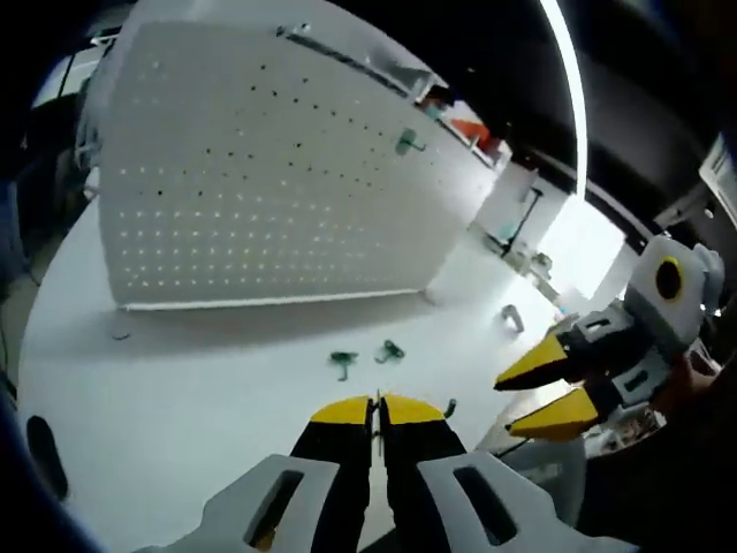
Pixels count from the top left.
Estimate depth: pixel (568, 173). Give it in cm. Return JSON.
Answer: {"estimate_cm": 333.9}
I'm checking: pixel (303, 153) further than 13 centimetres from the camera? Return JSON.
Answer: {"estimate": true}
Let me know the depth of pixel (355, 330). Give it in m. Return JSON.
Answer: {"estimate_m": 0.436}
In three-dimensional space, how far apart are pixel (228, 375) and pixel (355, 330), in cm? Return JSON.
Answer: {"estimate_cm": 23.8}
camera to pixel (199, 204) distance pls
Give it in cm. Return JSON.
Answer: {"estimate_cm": 22.3}
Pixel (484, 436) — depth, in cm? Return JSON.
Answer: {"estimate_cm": 33.5}
